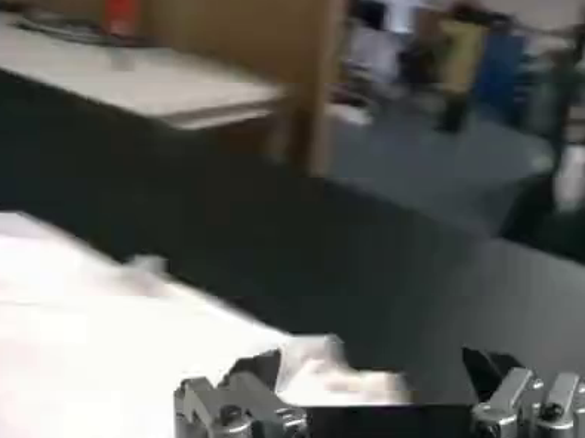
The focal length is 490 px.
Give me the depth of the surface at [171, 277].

The distance from the camera to the surface at [171, 277] is 356 millimeters.

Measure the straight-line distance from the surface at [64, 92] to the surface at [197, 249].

distance from the surface at [64, 92] to the surface at [197, 249] is roughly 494 millimeters

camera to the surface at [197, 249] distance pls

The surface at [197, 249] lies at roughly 398 millimeters from the camera.

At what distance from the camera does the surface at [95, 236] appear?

From where the picture was taken, the surface at [95, 236] is about 397 millimeters away.

